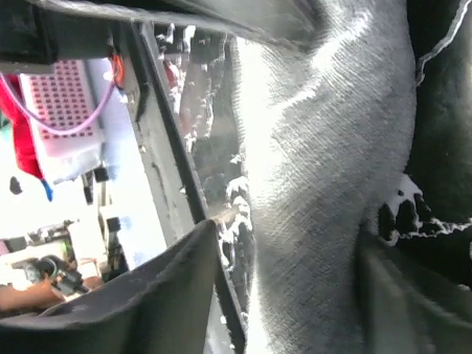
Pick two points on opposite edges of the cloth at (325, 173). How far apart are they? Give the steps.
True size ≈ 4.6 cm
Endpoints: (246, 173), (401, 173)
Size in the image = 401 - 246 = 155 px
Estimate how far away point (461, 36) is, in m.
0.102
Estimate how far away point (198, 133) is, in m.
0.292
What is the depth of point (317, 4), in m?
0.101
